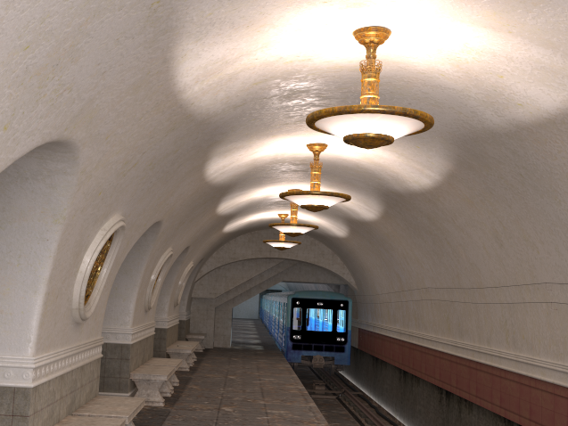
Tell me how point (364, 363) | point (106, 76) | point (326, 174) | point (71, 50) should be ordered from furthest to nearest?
point (364, 363)
point (326, 174)
point (106, 76)
point (71, 50)

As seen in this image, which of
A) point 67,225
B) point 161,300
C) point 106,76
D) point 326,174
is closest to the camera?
point 106,76

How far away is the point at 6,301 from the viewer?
22.0 feet

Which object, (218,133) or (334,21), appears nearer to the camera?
(334,21)

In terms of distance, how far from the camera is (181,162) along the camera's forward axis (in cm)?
915

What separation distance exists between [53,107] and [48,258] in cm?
228

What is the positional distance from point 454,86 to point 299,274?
20707 millimetres

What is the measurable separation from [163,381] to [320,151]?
4607mm

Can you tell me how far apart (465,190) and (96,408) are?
212 inches

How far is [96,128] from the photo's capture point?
5711mm

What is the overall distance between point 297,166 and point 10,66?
30.8 ft

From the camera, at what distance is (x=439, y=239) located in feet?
43.9

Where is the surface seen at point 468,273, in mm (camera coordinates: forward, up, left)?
(12779, -952, -2913)

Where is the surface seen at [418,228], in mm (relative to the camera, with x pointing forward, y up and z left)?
(14083, -272, -2352)

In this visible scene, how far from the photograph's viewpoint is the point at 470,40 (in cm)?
633

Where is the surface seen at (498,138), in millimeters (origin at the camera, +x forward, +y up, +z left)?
(8245, 762, -2178)

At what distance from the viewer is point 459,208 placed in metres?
11.3

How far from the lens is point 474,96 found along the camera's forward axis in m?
7.53

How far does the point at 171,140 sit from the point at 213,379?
404 inches

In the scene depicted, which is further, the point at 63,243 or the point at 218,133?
the point at 218,133

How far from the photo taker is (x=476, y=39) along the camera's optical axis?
6277 mm

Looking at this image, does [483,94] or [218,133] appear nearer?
[483,94]

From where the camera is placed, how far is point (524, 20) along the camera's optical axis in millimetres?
5687
